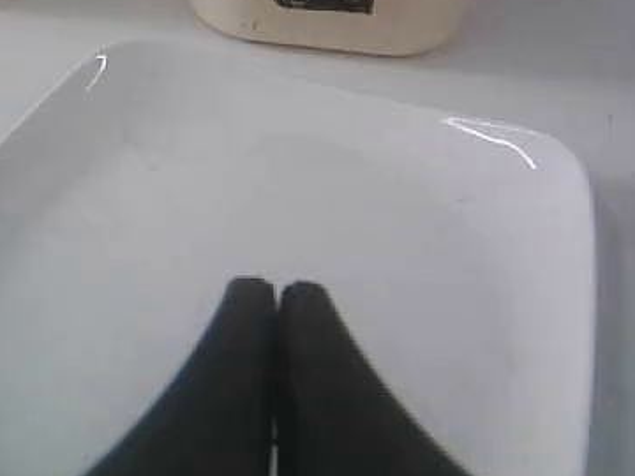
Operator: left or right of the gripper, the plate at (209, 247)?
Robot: The answer is left.
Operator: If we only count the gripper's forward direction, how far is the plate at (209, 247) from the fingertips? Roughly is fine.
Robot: 8 inches or so.
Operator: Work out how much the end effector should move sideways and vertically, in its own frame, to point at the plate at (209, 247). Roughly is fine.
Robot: You'd move 1 inch left and 4 inches down.
